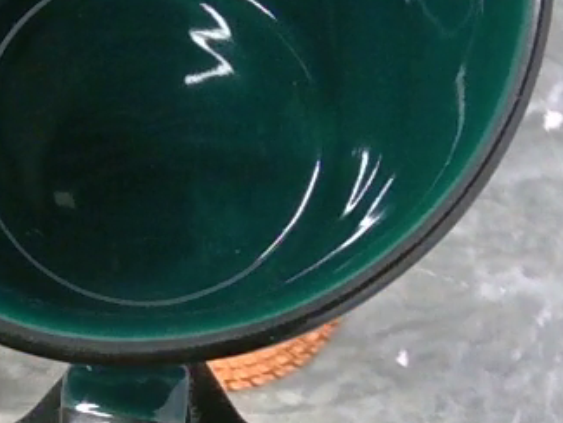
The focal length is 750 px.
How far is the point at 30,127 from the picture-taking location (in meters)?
0.144

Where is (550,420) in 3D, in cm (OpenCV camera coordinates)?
(10.8, 8.5, 31.6)

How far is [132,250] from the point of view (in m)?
0.146

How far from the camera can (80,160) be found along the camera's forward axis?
0.147 metres

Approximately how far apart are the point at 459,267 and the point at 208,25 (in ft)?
0.665

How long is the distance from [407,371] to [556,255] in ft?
0.264

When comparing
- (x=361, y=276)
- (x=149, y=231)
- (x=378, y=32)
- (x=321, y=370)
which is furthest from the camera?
(x=321, y=370)

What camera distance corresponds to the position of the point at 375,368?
0.308 meters

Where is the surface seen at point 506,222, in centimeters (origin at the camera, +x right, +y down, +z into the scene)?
(9.2, 0.6, 33.1)

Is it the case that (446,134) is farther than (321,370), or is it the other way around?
(321,370)

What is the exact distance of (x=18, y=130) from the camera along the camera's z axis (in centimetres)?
14.3

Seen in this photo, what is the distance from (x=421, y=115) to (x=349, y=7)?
3.0 centimetres

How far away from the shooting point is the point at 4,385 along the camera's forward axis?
11.05 inches

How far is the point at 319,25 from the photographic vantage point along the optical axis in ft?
0.459

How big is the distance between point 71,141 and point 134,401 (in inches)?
2.80

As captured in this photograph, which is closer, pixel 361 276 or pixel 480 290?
pixel 361 276

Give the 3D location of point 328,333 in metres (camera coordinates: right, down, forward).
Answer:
(0.018, 0.050, 0.307)

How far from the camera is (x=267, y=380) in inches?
11.70

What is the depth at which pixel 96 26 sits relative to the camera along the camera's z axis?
149 millimetres

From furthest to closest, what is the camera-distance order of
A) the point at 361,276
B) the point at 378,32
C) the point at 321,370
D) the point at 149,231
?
the point at 321,370
the point at 149,231
the point at 378,32
the point at 361,276

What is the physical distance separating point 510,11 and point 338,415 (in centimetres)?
23.2

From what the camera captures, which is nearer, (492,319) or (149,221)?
(149,221)

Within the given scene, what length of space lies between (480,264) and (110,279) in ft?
0.703
